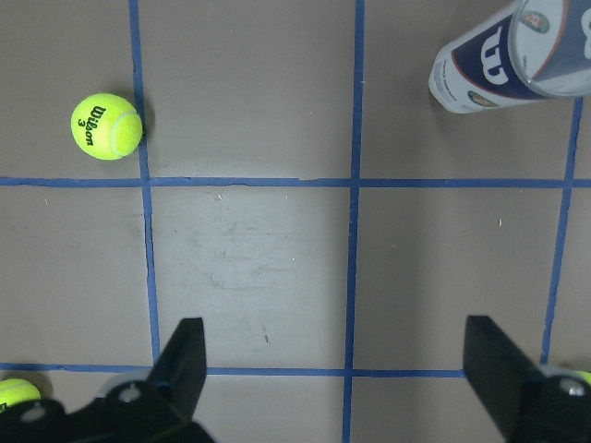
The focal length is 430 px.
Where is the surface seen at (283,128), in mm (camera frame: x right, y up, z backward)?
(-22, 101, -478)

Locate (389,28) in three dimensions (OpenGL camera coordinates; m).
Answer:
(0.091, 0.203, -0.456)

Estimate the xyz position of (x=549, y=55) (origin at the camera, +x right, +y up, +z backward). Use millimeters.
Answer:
(151, 100, -262)

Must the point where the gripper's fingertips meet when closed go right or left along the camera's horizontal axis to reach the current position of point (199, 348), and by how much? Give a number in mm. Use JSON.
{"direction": "left", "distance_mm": 45}

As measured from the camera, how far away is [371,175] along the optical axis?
19.18 inches

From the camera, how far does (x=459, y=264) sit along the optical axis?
506mm

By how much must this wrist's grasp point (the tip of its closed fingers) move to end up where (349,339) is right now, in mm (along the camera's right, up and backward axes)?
(45, -107, -369)

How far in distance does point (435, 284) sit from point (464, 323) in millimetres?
62

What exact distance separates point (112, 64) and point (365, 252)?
0.350m

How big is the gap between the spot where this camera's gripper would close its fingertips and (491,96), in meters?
0.272

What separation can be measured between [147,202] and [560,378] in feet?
1.525

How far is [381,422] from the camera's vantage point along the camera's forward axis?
55.1 cm

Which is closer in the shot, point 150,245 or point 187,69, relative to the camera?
point 187,69

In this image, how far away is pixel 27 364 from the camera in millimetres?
544

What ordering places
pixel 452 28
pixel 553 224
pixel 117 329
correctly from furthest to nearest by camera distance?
pixel 117 329, pixel 553 224, pixel 452 28

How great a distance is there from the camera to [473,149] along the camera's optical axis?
48.0 centimetres

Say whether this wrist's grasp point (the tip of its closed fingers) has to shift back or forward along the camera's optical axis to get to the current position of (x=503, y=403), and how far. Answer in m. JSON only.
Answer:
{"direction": "back", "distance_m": 0.044}

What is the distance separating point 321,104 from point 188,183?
174 millimetres

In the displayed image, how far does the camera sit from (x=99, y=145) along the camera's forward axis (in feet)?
1.400

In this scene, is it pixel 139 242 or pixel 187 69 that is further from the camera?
pixel 139 242

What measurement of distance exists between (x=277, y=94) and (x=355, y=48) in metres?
0.096

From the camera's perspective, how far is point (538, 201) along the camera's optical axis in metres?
0.491

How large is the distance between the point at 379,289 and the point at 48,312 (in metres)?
0.405

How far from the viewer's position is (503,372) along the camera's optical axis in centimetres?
11.5

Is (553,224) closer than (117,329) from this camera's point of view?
Yes

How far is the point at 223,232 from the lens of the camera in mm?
504

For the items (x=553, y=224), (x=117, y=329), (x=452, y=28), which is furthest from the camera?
(x=117, y=329)
